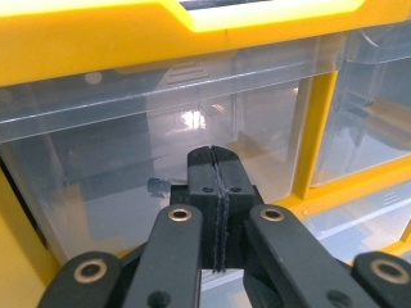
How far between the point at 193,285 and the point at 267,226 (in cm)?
2.7

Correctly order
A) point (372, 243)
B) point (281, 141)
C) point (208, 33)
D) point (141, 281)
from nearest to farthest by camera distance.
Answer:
point (141, 281)
point (208, 33)
point (281, 141)
point (372, 243)

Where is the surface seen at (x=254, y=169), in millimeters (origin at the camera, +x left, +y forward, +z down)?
(-21, 124, 7)

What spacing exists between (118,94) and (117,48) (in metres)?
0.014

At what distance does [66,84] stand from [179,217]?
4.5 cm

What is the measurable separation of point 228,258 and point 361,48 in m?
0.085

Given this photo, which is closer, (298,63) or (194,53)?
(194,53)

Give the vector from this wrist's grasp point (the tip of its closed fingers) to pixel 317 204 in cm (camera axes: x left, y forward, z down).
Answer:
(-5.8, 3.9, 2.0)

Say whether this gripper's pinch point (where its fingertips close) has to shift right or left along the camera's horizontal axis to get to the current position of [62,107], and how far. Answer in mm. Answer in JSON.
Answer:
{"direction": "left", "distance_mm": 38}

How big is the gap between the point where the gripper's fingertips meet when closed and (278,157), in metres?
0.032

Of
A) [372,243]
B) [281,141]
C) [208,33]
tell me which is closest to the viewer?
[208,33]

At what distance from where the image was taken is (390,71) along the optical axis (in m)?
0.134

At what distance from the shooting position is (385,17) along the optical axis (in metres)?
0.095

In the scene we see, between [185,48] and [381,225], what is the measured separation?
8.19 inches

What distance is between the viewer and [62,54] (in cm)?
6.0

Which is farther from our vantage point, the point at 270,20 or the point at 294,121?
the point at 294,121

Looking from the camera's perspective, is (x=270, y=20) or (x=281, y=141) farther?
(x=281, y=141)

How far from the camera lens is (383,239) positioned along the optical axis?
0.227 meters

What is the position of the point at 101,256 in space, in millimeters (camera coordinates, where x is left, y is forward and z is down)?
(23, 60, 23)

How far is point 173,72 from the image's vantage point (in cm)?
7.8

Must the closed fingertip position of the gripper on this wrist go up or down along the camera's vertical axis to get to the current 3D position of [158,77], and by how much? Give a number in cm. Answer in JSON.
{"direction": "up", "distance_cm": 2.8}

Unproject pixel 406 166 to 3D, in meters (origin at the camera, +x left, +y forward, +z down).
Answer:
(-0.118, 0.174, 0.007)

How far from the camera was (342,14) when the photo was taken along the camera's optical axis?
87 mm

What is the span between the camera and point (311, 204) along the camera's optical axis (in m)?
0.150

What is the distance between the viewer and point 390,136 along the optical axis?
16.1 centimetres

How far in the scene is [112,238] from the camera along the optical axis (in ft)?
0.378

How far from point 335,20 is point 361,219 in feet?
0.408
